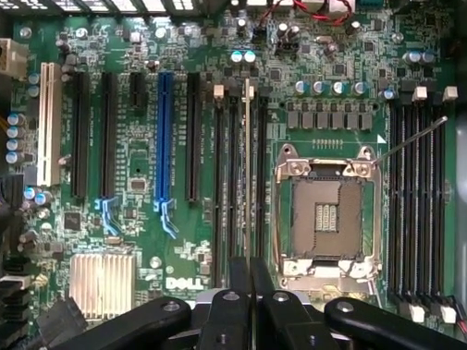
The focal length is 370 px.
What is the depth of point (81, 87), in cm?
25.7
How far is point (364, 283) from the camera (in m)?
0.252
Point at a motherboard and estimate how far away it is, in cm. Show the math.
Pixel: (178, 147)
Edges: (7, 157), (454, 162)
Size in pixels = √((454 - 7)² + (162 - 157)²) = 447 px
True size ≈ 31.7 cm
Depth = focal length · true size / size in pixels = 370 · 31.7 / 447 = 26.2 cm
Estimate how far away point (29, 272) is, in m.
0.263
